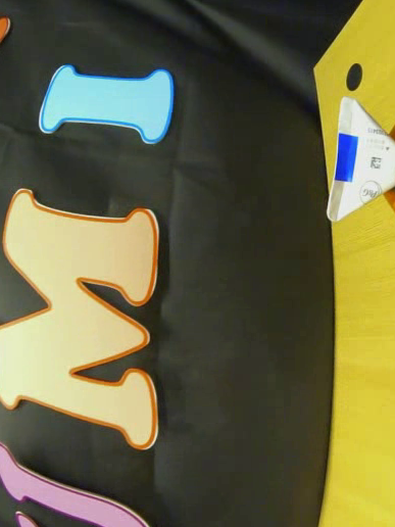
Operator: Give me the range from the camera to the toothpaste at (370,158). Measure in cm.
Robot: 11.1 centimetres
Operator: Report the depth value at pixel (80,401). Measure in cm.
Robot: 43.2 centimetres
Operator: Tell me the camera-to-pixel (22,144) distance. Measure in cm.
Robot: 49.6 centimetres
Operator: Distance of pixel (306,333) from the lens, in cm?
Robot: 52.1 centimetres
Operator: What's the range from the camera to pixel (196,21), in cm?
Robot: 57.6 centimetres
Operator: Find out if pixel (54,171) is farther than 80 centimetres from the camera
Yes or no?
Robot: no
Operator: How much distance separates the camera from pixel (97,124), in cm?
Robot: 52.8 centimetres
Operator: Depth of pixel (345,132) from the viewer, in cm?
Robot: 11.9 centimetres
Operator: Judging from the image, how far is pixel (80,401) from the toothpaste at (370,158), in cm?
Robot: 50.0 centimetres
